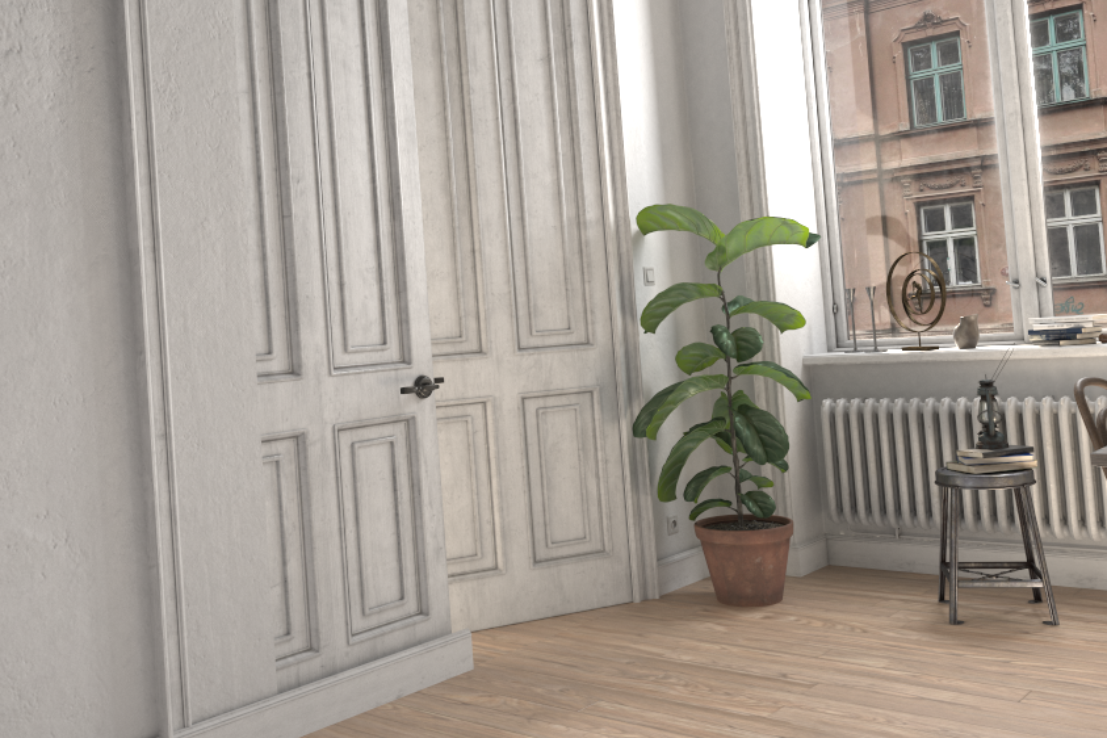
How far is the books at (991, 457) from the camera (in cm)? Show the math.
Edge pixels: (955, 456), (1036, 456)
True size ≈ 29.7 cm
Size in the image = 1036 - 955 = 81 px
Focal length ≈ 1160 px
Depth = focal length × true size / size in the image = 1160 × 29.7 / 81 = 425.3 cm
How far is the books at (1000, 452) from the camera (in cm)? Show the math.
Edge pixels: (956, 455), (1034, 449)
True size ≈ 28.7 cm
Size in the image = √((1034 - 956)² + (455 - 449)²) = 78 px
Depth = focal length × true size / size in the image = 1160 × 28.7 / 78 = 426.8 cm
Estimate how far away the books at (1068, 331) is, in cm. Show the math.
Edge pixels: (1028, 332), (1099, 332)
True size ≈ 28.5 cm
Size in the image = 1099 - 1028 = 71 px
Depth = focal length × true size / size in the image = 1160 × 28.5 / 71 = 465.6 cm
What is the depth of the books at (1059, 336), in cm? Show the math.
Edge pixels: (1028, 335), (1100, 333)
True size ≈ 28.5 cm
Size in the image = √((1100 - 1028)² + (335 - 333)²) = 72 px
Depth = focal length × true size / size in the image = 1160 × 28.5 / 72 = 459.2 cm
